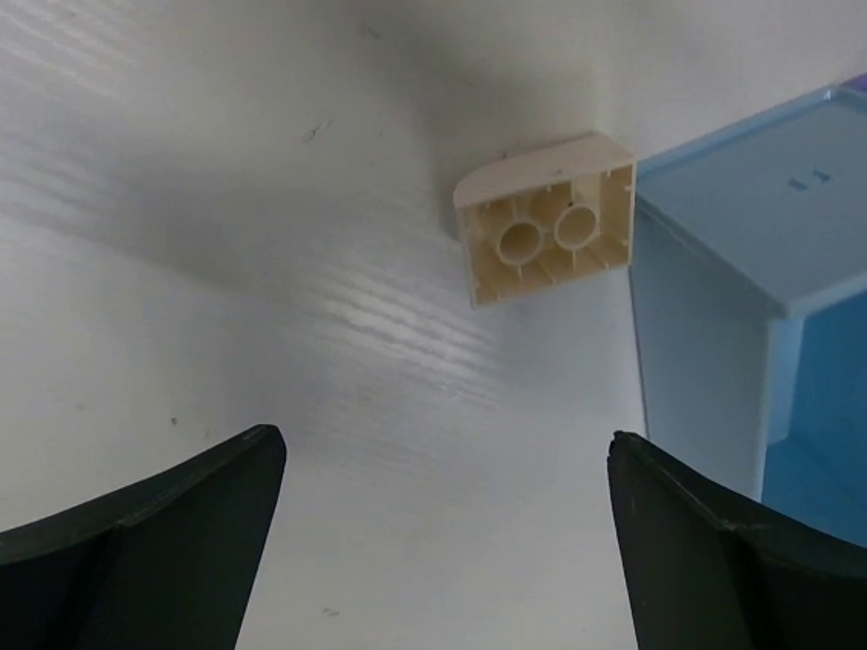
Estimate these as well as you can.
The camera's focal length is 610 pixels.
Prompt: If each half of the frame held a separate inventory, which half's inventory, right or left, would be missing the blue tray at (801, 202)?
Response: left

Prompt: Laying a cloth over one half of the frame, right or left, which half leaves the part of the blue tray at (801, 202) covered?
Response: right

